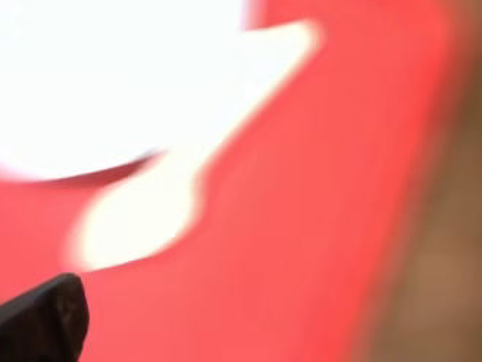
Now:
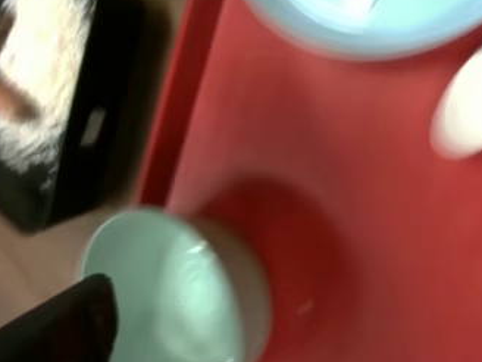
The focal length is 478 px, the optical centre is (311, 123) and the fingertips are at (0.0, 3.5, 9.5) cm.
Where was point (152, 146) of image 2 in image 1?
out of view
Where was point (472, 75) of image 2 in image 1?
[125, 196]
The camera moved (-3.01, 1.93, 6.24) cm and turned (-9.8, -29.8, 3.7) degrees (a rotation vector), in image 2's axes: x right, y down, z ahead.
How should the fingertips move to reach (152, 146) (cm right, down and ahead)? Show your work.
Same point in image 1: out of view, so can't triangulate
Depth ≈ 29.0 cm
Right of the camera = (x − centre x) × depth ÷ focal length = (152 − 311) × 29.0 ÷ 478 = -9.6 cm
Down from the camera = (y − centre y) × depth ÷ focal length = (146 − 123) × 29.0 ÷ 478 = 1.4 cm
Offset = (right, down, depth) − fingertips = (-9.6, 1.4, 29.0) − (0.0, 3.5, 9.5) = (-9.6, -2.1, 19.5) cm
Is that point where the fingertips would close? no
